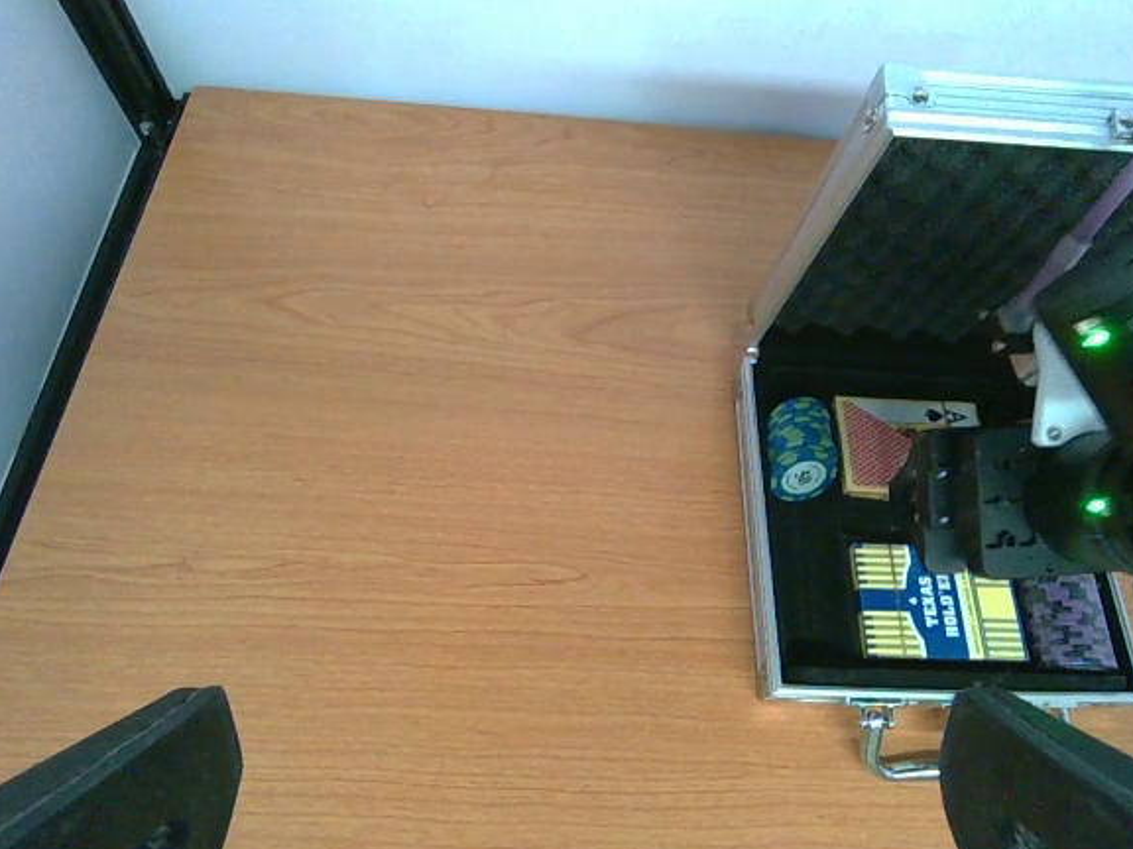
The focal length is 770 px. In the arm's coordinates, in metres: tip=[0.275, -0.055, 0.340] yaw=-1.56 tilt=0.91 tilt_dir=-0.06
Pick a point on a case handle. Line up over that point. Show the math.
Case handle: pixel (874, 718)
Where the gripper would land: (534, 820)
Gap right in the picture ≈ 0.176 m
Gap up in the picture ≈ 0.048 m
Picture right, in the arm's axes = (cos(yaw), sin(yaw)) = (cos(-1.56), sin(-1.56)) = (0.011, -1.000)
Picture up, in the arm's axes = (-sin(yaw), cos(yaw)) = (1.000, 0.011)
Move = gap right × picture right + gap up × picture up = 0.176 × (0.011, -1.000) + 0.048 × (1.000, 0.011) = (0.050, -0.175) m
New position = tip + move = (0.275, -0.055) + (0.050, -0.175) = (0.325, -0.230) m
Distance to move = √(0.050² + (-0.175)²) = 0.182 m
Lined up before the move (within 0.02 m)? 0.182 ≥ 0.02, so no
